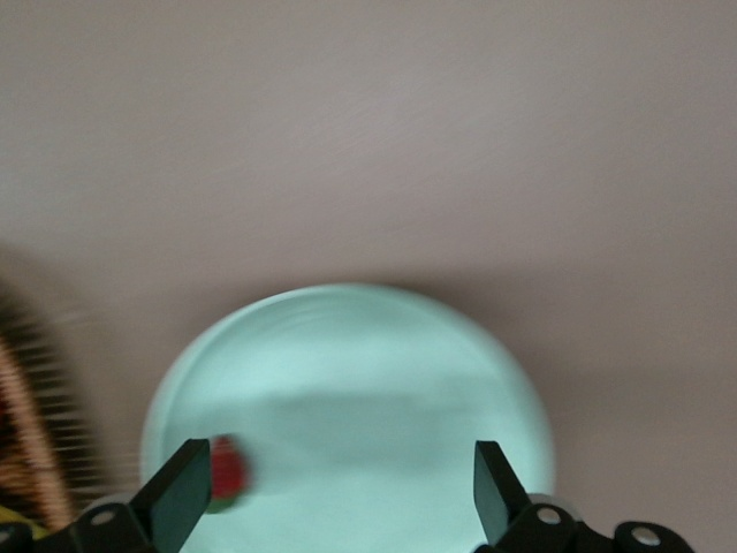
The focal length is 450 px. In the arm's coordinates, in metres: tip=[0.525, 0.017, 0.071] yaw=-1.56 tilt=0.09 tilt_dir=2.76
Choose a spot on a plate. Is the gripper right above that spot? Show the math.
Plate: at (380, 358)
Where the gripper would land: (357, 374)
Gap right in the image ≈ 0.012 m
Gap up in the image ≈ 0.009 m
Image right, in the arm's axes = (cos(yaw), sin(yaw)) = (cos(-1.56), sin(-1.56)) = (0.011, -1.000)
Image up, in the arm's axes = (-sin(yaw), cos(yaw)) = (1.000, 0.011)
Move = gap right × image right + gap up × image up = 0.012 × (0.011, -1.000) + 0.009 × (1.000, 0.011) = (0.009, -0.012) m
Target = tip + move = (0.525, 0.017) + (0.009, -0.012) = (0.534, 0.005) m
Length of the move = √(0.009² + (-0.012)²) = 0.015 m
Lined up (within 0.02 m)? 0.015 < 0.02, so yes
